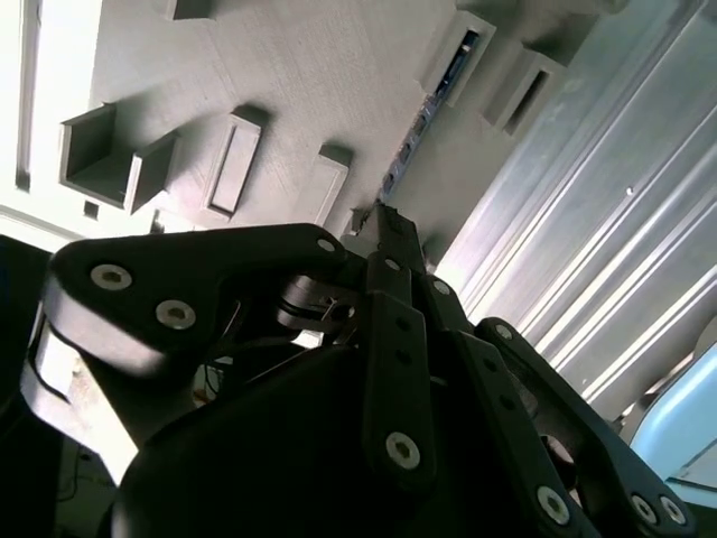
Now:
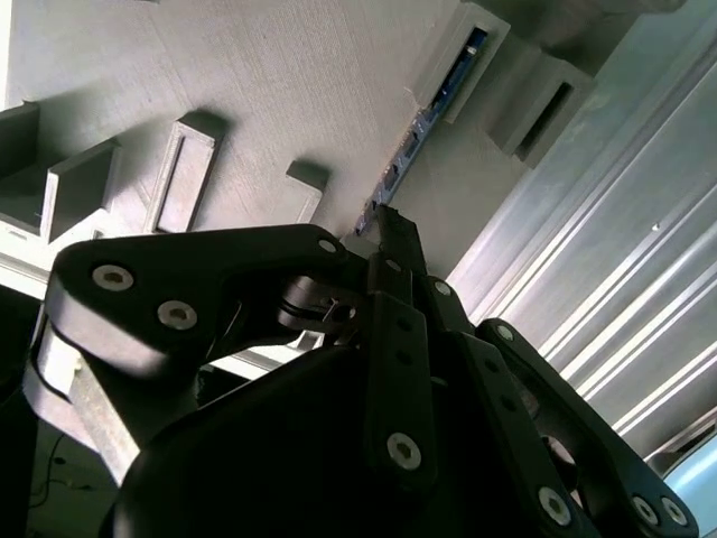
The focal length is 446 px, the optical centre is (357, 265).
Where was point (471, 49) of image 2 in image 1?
[465, 47]
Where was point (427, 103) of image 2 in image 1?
[432, 91]
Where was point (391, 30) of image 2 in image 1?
[401, 34]
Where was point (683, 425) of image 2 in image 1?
[664, 372]
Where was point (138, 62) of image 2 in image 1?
[197, 67]
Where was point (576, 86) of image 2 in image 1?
[550, 73]
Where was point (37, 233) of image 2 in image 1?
[121, 207]
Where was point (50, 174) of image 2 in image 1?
[136, 157]
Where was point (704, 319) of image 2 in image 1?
[677, 271]
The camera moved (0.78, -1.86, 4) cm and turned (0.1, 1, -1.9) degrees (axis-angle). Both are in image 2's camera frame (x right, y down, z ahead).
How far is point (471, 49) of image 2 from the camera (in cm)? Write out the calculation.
In image 1: (465, 47)
Lens distortion: small
Without the rotation = (465, 47) rotated by (-0.1, -1, 1.9) degrees = (464, 52)
Shift in x = 464 − 471 = -7 px, too small to triangulate
Estimated depth ≈ 14.3 cm
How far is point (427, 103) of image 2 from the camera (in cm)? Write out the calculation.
In image 1: (432, 91)
Lens distortion: small
Without the rotation = (432, 91) rotated by (-0.1, -1, 1.9) degrees = (430, 95)
Shift in y = 95 − 103 = -8 px, too small to triangulate
Estimated depth ≈ 15.3 cm
